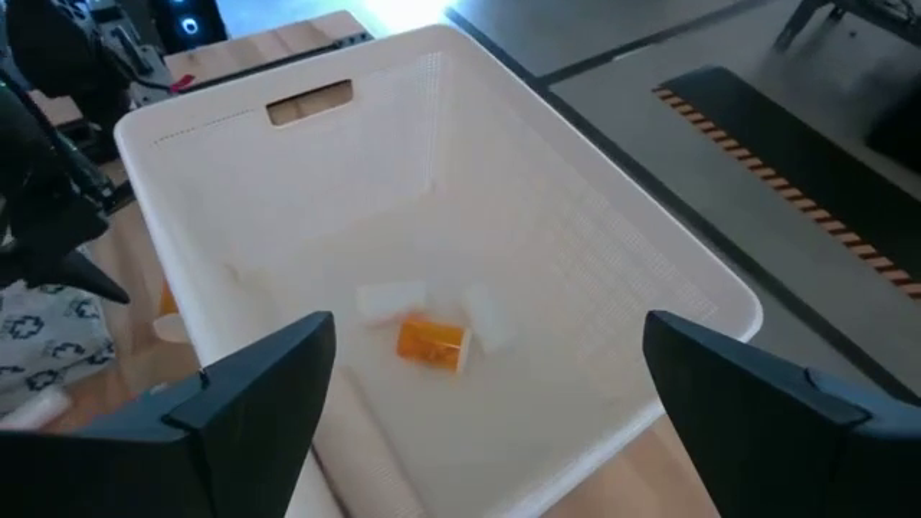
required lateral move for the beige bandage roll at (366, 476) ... left
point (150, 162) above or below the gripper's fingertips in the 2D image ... above
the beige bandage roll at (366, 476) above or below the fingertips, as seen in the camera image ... below
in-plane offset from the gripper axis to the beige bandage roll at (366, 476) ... left 86 mm; down 243 mm
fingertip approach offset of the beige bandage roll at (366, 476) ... 195 mm
